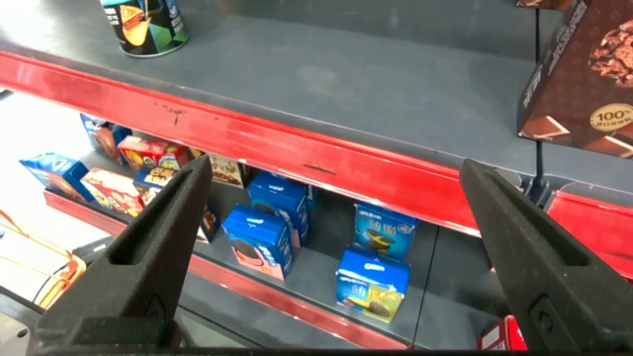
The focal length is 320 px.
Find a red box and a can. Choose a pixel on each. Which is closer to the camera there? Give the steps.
Red box: at (148, 153), depth: about 67.0 cm
Can: at (145, 20), depth: about 29.1 cm
Comparison: 29.1 < 67.0
Answer: can
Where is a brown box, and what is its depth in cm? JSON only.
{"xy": [577, 99], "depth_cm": 18.4}
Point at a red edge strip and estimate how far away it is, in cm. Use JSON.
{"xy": [337, 325], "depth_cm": 58.0}
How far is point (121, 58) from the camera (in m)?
0.312
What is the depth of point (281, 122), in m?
0.253
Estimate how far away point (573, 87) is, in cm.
18.1
